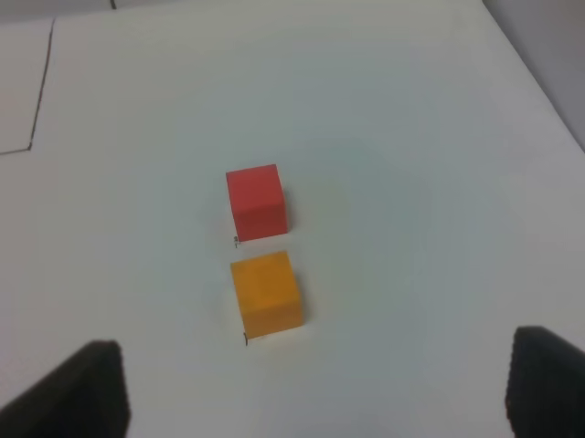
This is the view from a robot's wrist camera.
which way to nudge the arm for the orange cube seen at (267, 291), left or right left
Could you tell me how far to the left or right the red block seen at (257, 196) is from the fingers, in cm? left: 2.2 cm
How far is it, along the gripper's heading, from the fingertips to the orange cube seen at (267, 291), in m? about 0.226 m
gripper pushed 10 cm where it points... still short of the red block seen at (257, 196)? yes
